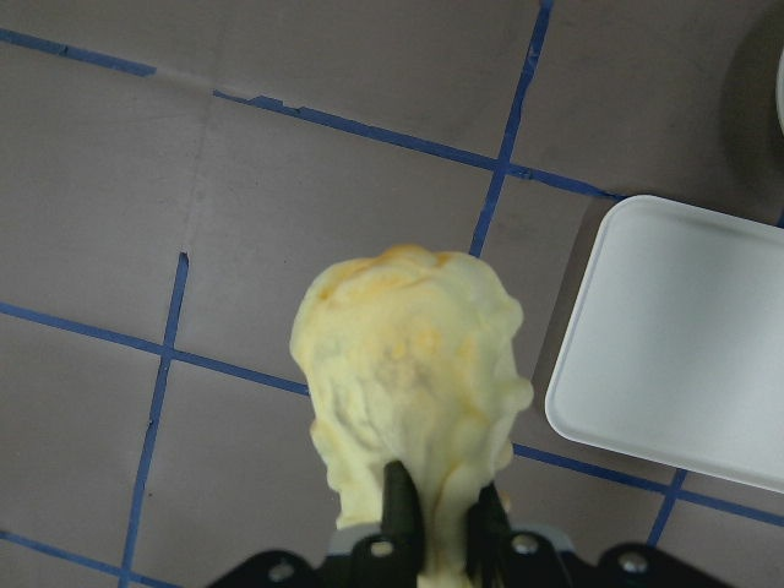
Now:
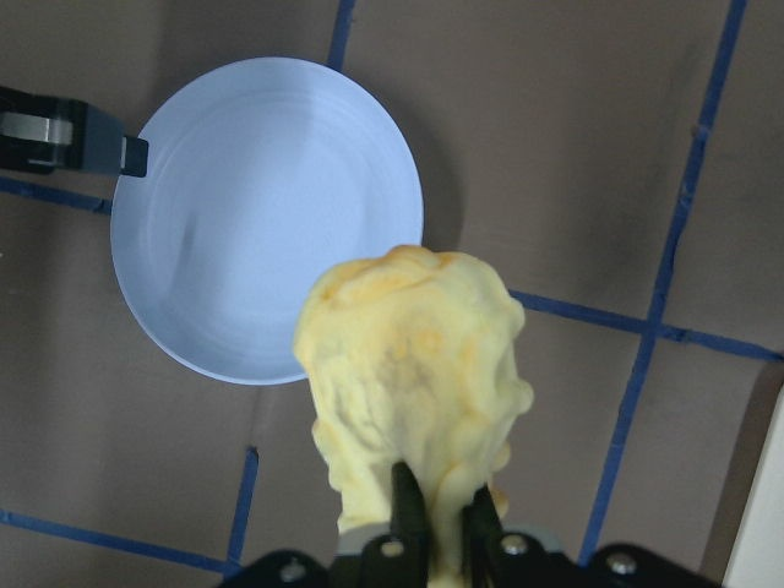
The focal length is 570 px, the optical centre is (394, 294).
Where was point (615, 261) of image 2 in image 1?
[474, 109]
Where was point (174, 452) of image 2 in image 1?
[127, 254]
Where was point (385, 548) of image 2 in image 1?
on the gripper
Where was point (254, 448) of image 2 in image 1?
[188, 254]
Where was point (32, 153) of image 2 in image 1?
moved
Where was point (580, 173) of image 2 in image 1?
[447, 33]
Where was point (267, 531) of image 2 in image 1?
[198, 320]
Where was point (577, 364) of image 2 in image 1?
[442, 193]
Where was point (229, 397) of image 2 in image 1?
[169, 211]
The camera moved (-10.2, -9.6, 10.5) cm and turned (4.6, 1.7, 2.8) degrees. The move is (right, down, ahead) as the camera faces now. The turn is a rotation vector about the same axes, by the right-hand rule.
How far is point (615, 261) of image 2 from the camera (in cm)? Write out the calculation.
In image 1: (474, 109)
Lens distortion: small
Without the rotation = (474, 109) rotated by (-4.6, -1.7, -2.8) degrees = (447, 156)
Disparity in x = 447 - 615 = -168 px
Pixels from centre = 447 - 394 = 53 px
Depth = (focal length · move right - pixels from centre · move ahead) / disparity = (570 · (-10.2) - 53 · 10.5) / (-168) = (-5814 - 556.5) / (-168) = -6370.5 / (-168) = 37.9 cm
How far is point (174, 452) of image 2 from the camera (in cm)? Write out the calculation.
In image 1: (127, 254)
Lens distortion: small
Without the rotation = (127, 254) rotated by (-4.6, -1.7, -2.8) degrees = (106, 313)
Disparity in y = 313 - 452 = -139 px
Pixels from centre = 313 - 294 = 19 px
Depth = (focal length · move down - pixels from centre · move ahead) / disparity = (570 · (-9.6) - 19 · 10.5) / (-139) = (-5472 - 199.5) / (-139) = -5671.5 / (-139) = 40.8 cm
